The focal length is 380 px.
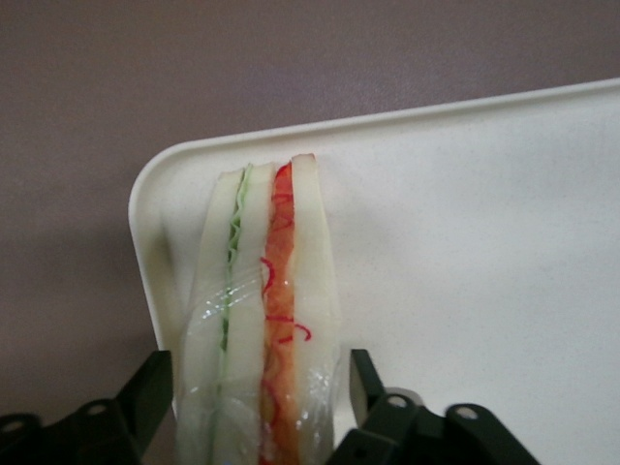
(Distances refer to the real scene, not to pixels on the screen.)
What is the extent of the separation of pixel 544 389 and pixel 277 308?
0.556 feet

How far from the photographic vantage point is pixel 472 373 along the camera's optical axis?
0.202 meters

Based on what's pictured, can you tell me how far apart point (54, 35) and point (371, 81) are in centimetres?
14.8

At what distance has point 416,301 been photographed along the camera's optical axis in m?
0.195

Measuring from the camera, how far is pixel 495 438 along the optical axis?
94 mm

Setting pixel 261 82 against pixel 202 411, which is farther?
pixel 261 82

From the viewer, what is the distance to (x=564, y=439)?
0.210m

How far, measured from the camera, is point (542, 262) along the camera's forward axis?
0.639 feet

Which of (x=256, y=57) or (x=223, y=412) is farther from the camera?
(x=256, y=57)

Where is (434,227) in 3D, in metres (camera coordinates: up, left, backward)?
(0.005, -0.062, -0.190)

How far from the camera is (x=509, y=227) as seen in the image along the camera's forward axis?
0.628 feet

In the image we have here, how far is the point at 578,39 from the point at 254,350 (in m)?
0.206

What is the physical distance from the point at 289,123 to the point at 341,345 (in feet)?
0.379

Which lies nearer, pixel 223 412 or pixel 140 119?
pixel 223 412

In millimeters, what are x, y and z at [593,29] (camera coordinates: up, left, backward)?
(100, -135, -180)

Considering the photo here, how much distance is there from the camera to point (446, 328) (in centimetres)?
19.8

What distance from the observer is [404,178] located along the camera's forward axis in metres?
0.186
